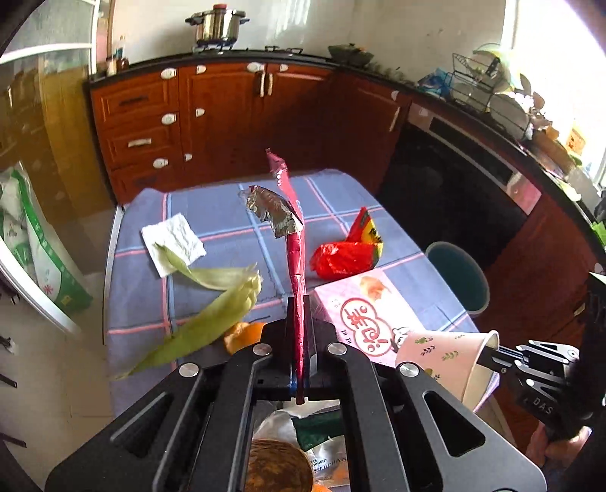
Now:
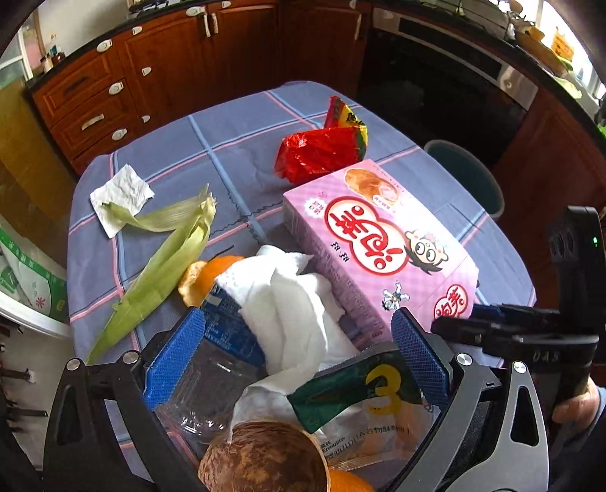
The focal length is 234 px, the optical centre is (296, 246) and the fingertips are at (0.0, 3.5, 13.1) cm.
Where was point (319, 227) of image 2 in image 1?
[335, 318]
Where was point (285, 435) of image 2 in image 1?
[283, 453]
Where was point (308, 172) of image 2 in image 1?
[333, 271]
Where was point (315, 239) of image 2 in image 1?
[331, 325]
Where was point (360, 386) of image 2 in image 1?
[341, 424]
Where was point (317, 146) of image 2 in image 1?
[343, 255]
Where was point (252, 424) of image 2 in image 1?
[261, 441]
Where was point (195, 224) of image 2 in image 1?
[245, 293]
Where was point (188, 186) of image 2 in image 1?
[236, 256]
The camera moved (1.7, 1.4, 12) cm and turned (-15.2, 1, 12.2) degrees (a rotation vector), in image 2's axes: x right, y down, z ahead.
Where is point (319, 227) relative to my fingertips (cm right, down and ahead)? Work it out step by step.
Same point in image 1: (335, 318)
Lens distortion: too large to triangulate
Depth ≈ 19.3 cm
Right of the camera = (x − centre x) × depth ÷ focal length = (319 − 296) × 19.3 ÷ 234 = 1.9 cm
Down from the camera = (y − centre y) × depth ÷ focal length = (227 − 246) × 19.3 ÷ 234 = -1.6 cm
Offset = (right, down, depth) − fingertips = (1.9, -1.6, 19.3) − (0.0, 3.5, 13.1) = (1.9, -5.1, 6.2) cm
Between the fingers? no
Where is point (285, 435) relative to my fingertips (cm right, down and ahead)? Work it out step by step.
Same point in image 1: (283, 453)
Lens distortion: too large to triangulate
Depth ≈ 13.7 cm
Right of the camera ≈ -0.9 cm
Down from the camera ≈ 14.8 cm
Offset = (right, down, depth) − fingertips = (-0.9, 14.8, 13.7) − (0.0, 3.5, 13.1) = (-0.9, 11.3, 0.6) cm
Between the fingers? no
